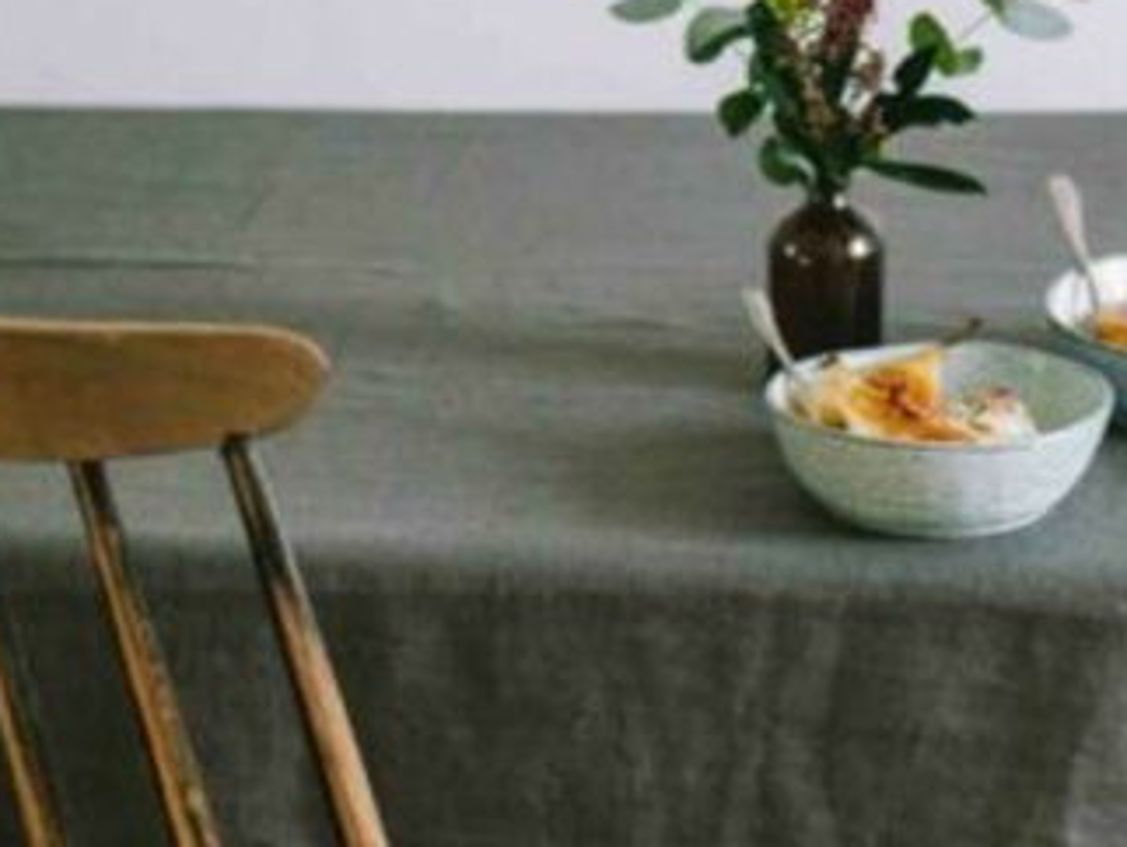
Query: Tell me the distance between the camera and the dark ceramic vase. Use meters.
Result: 2.2
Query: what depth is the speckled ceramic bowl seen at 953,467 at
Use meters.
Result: 2.0
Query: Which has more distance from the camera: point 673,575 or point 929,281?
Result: point 929,281
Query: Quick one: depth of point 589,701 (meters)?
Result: 2.1
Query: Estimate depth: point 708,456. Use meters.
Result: 2.2
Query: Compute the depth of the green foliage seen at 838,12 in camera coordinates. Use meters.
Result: 2.1
